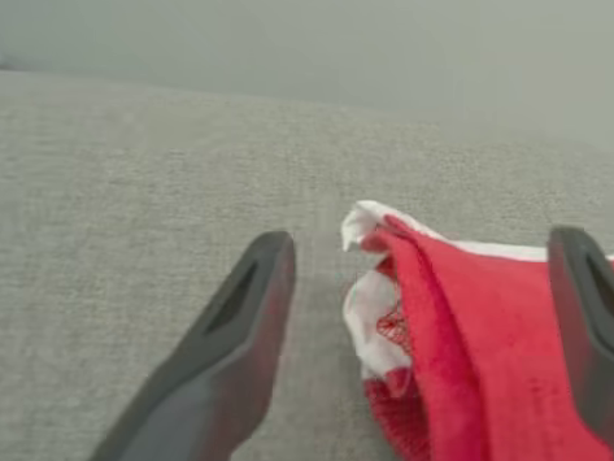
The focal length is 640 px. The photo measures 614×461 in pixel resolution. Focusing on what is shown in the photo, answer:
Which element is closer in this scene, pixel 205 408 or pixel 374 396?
pixel 205 408

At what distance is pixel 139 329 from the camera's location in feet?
0.604

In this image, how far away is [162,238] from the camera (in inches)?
8.30

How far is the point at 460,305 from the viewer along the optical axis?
0.132 metres

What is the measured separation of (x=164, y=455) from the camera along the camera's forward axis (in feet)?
0.243

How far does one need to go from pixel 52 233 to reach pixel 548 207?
7.53 inches

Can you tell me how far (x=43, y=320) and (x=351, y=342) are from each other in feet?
0.274

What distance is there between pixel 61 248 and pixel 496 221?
15.5 cm

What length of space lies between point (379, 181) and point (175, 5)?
383 mm

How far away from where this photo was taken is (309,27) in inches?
23.05

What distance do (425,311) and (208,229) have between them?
0.338 feet

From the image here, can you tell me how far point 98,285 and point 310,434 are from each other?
75 mm

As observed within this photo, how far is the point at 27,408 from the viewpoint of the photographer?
16.2 centimetres

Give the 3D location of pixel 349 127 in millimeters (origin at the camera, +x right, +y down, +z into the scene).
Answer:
(19, -46, 285)

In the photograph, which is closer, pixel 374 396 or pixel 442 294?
pixel 442 294

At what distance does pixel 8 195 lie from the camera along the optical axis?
216 millimetres

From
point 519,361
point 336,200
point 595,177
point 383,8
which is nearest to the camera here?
point 519,361

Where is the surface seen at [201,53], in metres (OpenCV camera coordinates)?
(-0.095, -0.162, 0.599)

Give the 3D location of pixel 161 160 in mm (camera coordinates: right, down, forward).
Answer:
(-53, -26, 244)

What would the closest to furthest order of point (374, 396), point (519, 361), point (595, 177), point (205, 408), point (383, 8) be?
point (205, 408) → point (519, 361) → point (374, 396) → point (595, 177) → point (383, 8)

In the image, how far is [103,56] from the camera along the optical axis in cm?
59.7

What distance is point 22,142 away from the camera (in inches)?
9.43

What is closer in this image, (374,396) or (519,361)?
(519,361)
